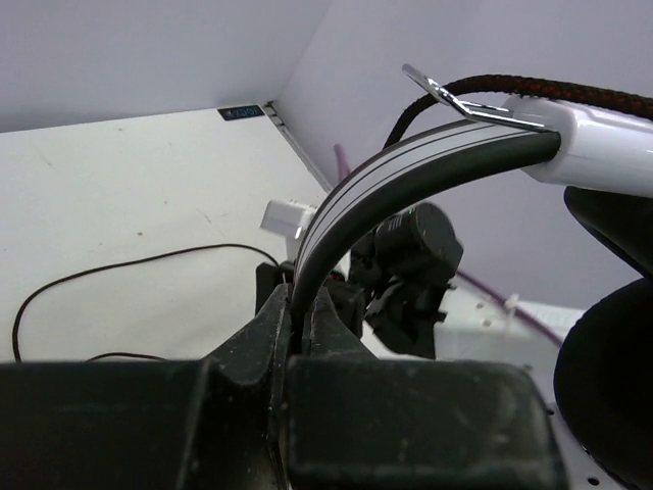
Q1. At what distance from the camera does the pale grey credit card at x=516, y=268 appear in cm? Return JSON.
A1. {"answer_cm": null}

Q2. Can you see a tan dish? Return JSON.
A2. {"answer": false}

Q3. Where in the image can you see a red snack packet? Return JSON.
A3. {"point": null}

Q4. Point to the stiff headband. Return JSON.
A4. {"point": [408, 174]}

